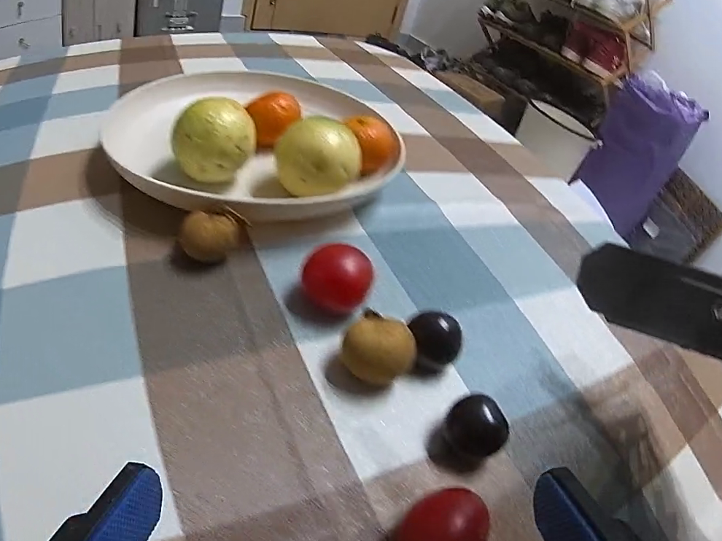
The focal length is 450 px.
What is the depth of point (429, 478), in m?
0.19
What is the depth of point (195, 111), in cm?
24.8
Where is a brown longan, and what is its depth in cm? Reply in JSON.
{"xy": [211, 235], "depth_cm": 22.9}
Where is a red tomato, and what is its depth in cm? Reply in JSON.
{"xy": [336, 277], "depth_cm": 22.4}
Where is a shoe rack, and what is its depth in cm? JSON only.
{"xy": [579, 13], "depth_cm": 124.9}
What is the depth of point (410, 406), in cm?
21.8
